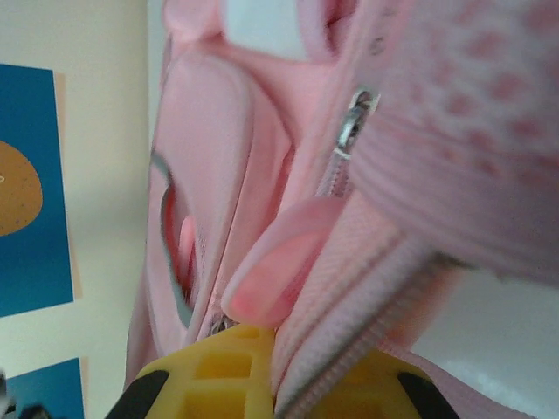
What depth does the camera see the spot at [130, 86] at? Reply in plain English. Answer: About 608mm from the camera.
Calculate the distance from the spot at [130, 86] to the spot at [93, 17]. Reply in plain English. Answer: That's roughly 116mm.
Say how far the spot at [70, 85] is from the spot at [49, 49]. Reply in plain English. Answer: About 58mm.
